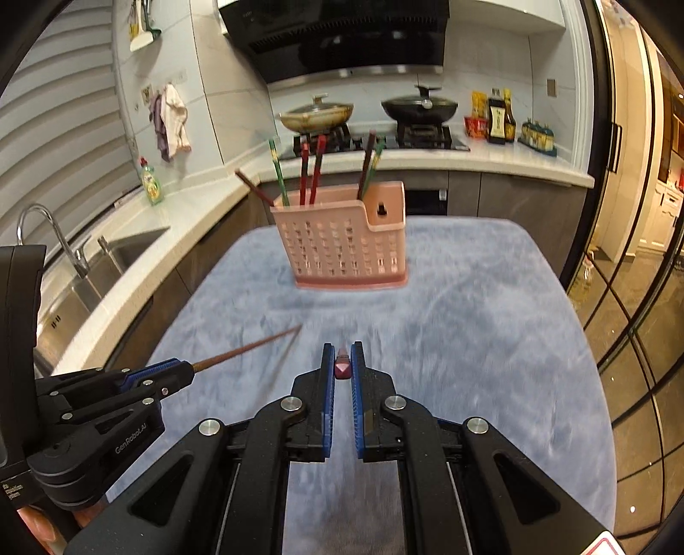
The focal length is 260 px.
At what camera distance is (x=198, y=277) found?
0.631 m

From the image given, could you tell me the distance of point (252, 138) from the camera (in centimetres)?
104.9

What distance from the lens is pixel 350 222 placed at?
0.343 m

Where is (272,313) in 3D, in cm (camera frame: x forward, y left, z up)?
(40.8, 11.3, -4.1)

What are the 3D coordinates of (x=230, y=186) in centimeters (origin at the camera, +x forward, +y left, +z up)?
(80.5, 38.9, 34.6)

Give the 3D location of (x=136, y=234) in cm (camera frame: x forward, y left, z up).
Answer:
(66.8, 68.7, 17.6)

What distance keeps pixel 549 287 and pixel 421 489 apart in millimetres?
448

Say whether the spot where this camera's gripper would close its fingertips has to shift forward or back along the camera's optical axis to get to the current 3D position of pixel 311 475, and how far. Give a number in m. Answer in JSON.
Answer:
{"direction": "forward", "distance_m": 0.088}

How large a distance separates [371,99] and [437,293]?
121.8 centimetres

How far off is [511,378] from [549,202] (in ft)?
2.915

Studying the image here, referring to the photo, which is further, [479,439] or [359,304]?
[359,304]

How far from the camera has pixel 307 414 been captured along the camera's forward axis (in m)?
0.075

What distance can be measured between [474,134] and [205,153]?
1.192m

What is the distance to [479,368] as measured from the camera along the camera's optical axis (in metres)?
0.276

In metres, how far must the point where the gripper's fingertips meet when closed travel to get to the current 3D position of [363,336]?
0.220

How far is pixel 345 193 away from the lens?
0.380 metres

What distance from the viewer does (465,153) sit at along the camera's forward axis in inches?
30.45

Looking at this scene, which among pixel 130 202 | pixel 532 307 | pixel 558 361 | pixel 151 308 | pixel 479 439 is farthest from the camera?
pixel 130 202

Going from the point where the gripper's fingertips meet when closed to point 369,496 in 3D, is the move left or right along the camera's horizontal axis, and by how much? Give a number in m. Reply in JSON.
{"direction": "right", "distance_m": 0.024}

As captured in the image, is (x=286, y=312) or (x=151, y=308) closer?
(x=286, y=312)

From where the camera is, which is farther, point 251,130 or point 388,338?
point 251,130

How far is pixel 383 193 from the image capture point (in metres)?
0.369

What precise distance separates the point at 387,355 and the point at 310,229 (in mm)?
199

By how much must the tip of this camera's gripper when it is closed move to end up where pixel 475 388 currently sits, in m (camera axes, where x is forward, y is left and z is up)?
(0.129, -0.149, -0.078)

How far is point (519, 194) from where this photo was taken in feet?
2.534

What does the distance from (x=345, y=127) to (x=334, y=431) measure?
1.226 meters

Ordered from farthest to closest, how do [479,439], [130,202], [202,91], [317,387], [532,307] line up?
[130,202] > [202,91] > [532,307] > [317,387] > [479,439]
